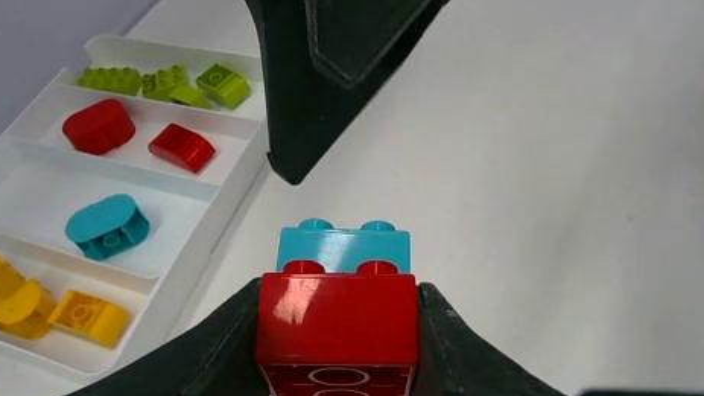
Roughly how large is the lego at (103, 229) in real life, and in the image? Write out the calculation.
Physical size ≈ 5.7 cm
Opposite edges: (76, 243), (138, 212)
Apparent size = √((138 - 76)² + (243 - 212)²) = 69 px
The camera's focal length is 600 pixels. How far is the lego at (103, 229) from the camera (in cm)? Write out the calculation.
Depth = focal length · physical size / apparent size = 600 · 5.7 / 69 = 49.6 cm
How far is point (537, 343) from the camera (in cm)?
42.3
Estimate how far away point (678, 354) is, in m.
0.40
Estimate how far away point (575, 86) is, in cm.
56.1
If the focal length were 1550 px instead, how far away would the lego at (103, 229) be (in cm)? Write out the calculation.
Depth = focal length · physical size / apparent size = 1550 · 5.7 / 69 = 128.0 cm
